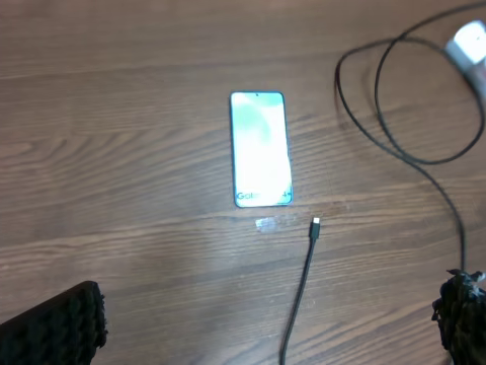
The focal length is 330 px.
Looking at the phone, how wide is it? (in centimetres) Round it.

approx. 7 cm

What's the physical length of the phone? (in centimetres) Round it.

approx. 16 cm

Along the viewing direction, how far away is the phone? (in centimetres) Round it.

approx. 45 cm

